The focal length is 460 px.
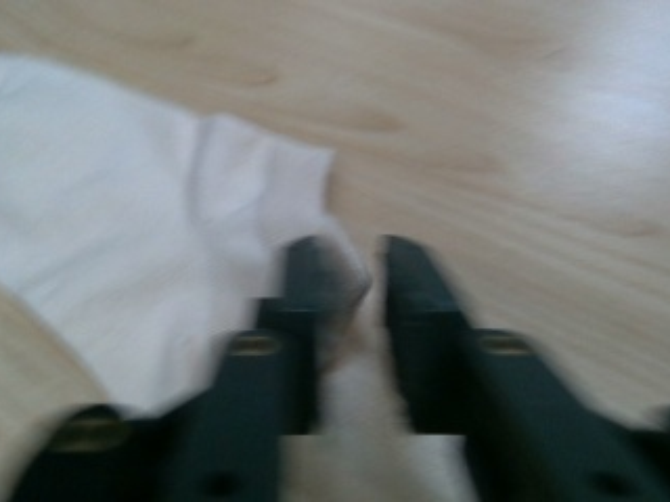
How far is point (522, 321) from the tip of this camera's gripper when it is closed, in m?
0.049

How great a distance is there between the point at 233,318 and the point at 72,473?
0.054 m

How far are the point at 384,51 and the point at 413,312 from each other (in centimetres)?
13.1

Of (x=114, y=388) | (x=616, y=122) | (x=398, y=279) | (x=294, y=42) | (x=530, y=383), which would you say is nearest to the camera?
(x=530, y=383)

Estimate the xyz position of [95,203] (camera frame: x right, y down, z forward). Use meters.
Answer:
(-0.077, -0.015, 0.143)

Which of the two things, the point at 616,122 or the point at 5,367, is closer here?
the point at 5,367

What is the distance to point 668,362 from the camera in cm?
11.8

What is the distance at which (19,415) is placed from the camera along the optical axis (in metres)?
0.113

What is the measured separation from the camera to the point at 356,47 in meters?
0.176

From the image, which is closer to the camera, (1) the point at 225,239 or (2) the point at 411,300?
(2) the point at 411,300

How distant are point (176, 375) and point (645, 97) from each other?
6.88 inches

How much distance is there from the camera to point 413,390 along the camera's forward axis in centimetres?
7.7

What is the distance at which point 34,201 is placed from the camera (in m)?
0.144

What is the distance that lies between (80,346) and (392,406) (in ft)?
0.279

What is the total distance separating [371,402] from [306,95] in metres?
0.108

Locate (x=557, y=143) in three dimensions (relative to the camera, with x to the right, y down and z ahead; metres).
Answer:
(0.073, -0.035, 0.151)

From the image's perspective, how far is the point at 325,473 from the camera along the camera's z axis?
106mm

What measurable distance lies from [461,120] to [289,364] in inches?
4.69

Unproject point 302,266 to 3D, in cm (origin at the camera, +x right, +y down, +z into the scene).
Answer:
(-0.6, 0.3, 8.8)

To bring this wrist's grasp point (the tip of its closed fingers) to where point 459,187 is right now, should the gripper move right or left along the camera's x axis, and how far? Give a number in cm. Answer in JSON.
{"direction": "right", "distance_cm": 3.5}

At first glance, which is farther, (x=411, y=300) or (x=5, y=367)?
(x=5, y=367)

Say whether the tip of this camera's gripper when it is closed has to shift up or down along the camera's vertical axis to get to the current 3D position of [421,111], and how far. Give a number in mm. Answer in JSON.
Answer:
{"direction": "up", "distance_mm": 55}

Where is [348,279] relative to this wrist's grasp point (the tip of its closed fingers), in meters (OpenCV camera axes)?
(-0.001, 0.000, -0.009)

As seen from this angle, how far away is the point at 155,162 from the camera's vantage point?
15.1 centimetres

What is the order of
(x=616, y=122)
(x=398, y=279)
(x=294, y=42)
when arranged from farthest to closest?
(x=294, y=42) → (x=616, y=122) → (x=398, y=279)

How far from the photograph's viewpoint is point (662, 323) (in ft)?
0.402

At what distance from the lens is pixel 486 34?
0.582ft
